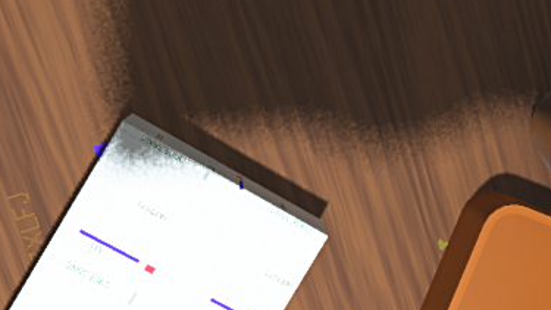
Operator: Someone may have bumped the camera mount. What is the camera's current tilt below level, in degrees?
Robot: 80
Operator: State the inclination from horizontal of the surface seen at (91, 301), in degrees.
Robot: 0
